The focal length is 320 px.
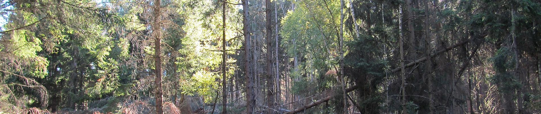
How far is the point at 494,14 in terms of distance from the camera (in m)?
7.89

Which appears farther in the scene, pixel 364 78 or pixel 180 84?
pixel 180 84

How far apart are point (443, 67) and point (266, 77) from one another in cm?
550

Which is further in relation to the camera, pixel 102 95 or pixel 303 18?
pixel 102 95

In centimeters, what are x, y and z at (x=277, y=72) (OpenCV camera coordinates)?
(45, 94, 2003)

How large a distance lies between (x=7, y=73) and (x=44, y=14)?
2935mm

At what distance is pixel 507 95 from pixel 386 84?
114 inches

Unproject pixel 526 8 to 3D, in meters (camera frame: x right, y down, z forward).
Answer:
(5.83, -1.09, 7.36)

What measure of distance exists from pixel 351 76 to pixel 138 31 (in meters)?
7.02

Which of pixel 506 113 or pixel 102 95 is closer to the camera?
pixel 506 113

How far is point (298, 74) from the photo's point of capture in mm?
14820

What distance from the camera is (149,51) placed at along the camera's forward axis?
11000 millimetres

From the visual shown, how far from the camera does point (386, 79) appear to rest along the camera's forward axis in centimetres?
958

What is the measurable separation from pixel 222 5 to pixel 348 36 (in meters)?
4.94

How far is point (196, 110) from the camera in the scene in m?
17.8

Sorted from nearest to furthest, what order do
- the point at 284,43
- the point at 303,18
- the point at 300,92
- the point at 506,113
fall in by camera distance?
1. the point at 506,113
2. the point at 300,92
3. the point at 303,18
4. the point at 284,43

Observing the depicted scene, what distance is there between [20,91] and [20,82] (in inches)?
17.9

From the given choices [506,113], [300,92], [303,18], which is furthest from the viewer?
[303,18]

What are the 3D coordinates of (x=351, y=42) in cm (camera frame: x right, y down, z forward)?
(229, -40, 912)

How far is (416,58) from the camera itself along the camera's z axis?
9953 mm

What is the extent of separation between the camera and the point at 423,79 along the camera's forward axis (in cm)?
934

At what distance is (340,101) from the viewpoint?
937 centimetres

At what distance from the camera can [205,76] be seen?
13.1 meters
